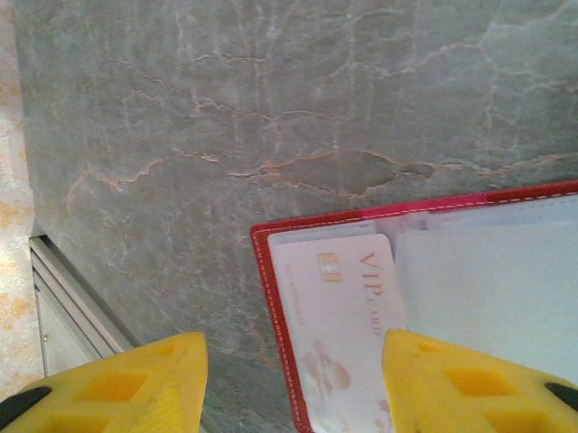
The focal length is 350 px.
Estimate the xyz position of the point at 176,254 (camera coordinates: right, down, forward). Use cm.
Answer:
(-7.4, 2.6, 22.3)

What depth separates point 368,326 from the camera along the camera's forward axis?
0.132 meters

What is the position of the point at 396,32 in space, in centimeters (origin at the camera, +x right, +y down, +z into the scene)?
(3.3, -5.7, 11.1)

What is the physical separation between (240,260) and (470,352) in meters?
0.127

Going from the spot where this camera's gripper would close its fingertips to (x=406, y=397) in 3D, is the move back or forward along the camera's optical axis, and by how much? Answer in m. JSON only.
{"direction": "back", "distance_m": 0.018}

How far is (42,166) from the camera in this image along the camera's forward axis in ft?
1.155

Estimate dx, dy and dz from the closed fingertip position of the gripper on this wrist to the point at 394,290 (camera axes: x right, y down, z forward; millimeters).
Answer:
(36, -8, 34)

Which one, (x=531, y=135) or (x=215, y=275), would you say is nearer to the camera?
(x=531, y=135)

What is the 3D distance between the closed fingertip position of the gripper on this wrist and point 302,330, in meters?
0.062

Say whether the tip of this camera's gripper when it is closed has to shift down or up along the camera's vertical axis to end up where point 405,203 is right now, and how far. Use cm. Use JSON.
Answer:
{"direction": "up", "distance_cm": 3.9}

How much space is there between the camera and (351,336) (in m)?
0.137

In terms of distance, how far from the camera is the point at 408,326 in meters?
0.130

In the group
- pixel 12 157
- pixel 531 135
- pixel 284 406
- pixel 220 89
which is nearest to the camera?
pixel 531 135

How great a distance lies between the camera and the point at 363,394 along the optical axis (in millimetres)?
139

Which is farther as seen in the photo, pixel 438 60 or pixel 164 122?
pixel 164 122

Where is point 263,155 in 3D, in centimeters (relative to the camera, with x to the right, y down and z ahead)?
(-1.3, -2.6, 15.8)

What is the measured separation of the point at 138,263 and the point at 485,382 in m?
0.243

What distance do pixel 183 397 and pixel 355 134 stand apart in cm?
9.7

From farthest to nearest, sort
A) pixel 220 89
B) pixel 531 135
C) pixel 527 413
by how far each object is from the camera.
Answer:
1. pixel 220 89
2. pixel 531 135
3. pixel 527 413

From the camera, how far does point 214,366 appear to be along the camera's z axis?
223mm

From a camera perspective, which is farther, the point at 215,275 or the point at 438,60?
the point at 215,275

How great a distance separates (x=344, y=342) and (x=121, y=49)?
8.28 inches

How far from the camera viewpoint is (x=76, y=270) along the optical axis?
1.218 ft

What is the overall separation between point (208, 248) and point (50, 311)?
0.378m

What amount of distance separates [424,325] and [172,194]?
0.508ft

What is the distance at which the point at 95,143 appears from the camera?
0.264m

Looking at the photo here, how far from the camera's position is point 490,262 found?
0.352ft
